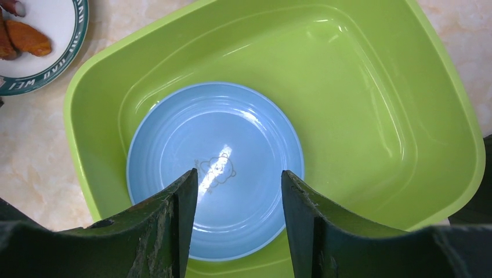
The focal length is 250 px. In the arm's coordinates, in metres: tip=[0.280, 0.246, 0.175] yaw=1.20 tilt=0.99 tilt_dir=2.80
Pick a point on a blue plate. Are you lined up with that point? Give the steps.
Blue plate: pixel (216, 130)
Where the gripper would land if it went straight down: (245, 172)
Error right in the picture: about -0.036 m
Error up in the picture: about 0.052 m
Picture right, in the arm's axes = (cos(yaw), sin(yaw)) = (cos(1.20), sin(1.20)) = (0.362, 0.932)
Picture up, in the arm's axes = (-sin(yaw), cos(yaw)) = (-0.932, 0.362)
Move = error right * picture right + error up * picture up = -0.036 * (0.362, 0.932) + 0.052 * (-0.932, 0.362) = (-0.061, -0.015) m
New position = tip + move = (0.280, 0.246) + (-0.061, -0.015) = (0.219, 0.231) m
Length of the move = sqrt((-0.061)^2 + (-0.015)^2) = 0.063 m
Lined up (within 0.02 m)? 0.063 >= 0.02, so no
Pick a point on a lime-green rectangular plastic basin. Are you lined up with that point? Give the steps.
Lime-green rectangular plastic basin: pixel (344, 59)
Where the gripper would land if it went straight down: (245, 172)
Error right in the picture: about 0.123 m
Error up in the picture: about 0.142 m
Picture right, in the arm's axes = (cos(yaw), sin(yaw)) = (cos(1.20), sin(1.20)) = (0.362, 0.932)
Picture up, in the arm's axes = (-sin(yaw), cos(yaw)) = (-0.932, 0.362)
Move = error right * picture right + error up * picture up = 0.123 * (0.362, 0.932) + 0.142 * (-0.932, 0.362) = (-0.088, 0.166) m
New position = tip + move = (0.280, 0.246) + (-0.088, 0.166) = (0.192, 0.412) m
Length of the move = sqrt((-0.088)^2 + 0.166^2) = 0.188 m
Lined up (within 0.02 m)? 0.188 >= 0.02, so no
